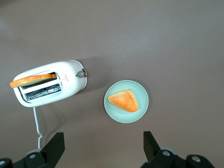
fingertips to the triangular pastry seen at (123,100) under 30 inches? Answer: Yes.
How big is the sideways gap from the hand to the toaster button seen at (81,74), and which way in inches? Round it. Answer: Left 4 inches.
With 30 inches more along my pointing direction, would I still be short of the toaster button seen at (81,74)? Answer: No.
